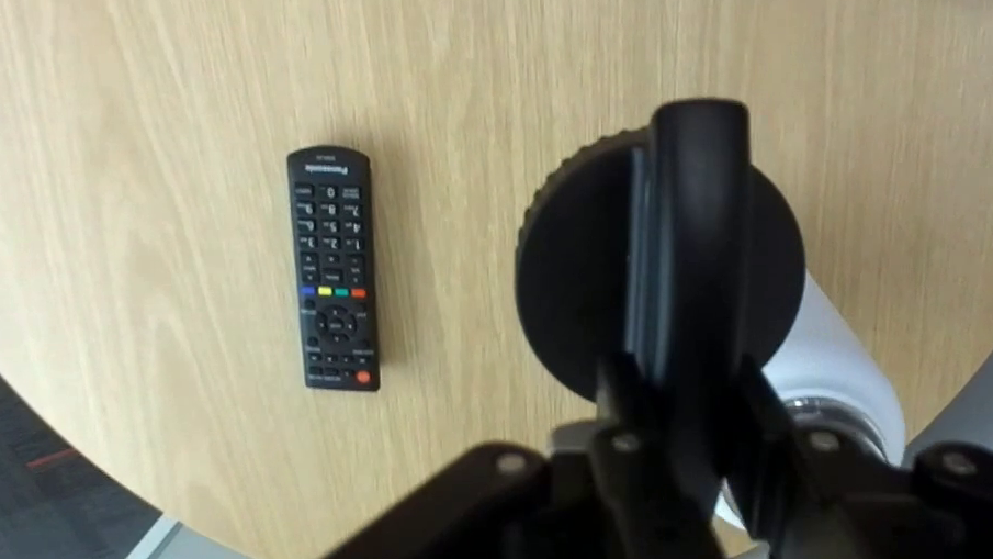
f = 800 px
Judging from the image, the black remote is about 6.2 inches long.
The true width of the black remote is 1.9 inches.
